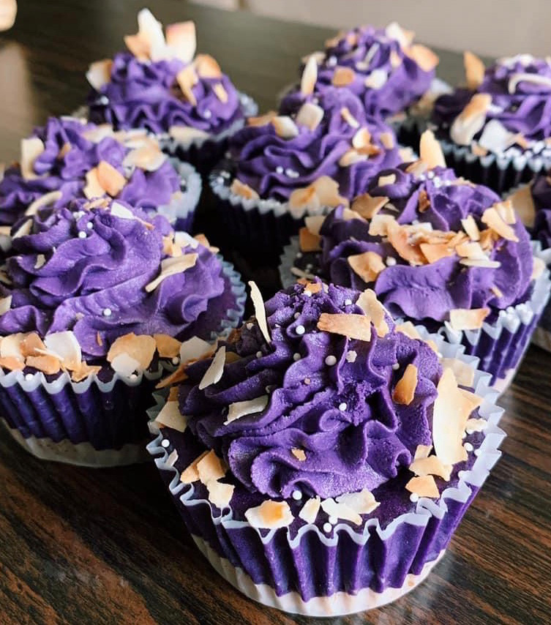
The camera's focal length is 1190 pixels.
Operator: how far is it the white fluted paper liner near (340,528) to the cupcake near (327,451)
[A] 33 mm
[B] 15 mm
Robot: [B]
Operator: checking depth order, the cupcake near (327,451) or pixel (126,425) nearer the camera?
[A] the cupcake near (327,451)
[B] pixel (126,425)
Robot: [A]
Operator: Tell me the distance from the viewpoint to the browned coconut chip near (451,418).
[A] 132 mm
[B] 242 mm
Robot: [B]
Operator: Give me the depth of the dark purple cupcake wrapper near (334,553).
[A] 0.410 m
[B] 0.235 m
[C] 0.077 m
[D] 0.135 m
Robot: [B]
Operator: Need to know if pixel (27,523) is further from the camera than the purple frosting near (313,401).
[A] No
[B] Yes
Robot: [B]
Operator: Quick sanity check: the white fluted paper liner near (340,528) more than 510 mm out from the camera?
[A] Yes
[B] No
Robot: [B]
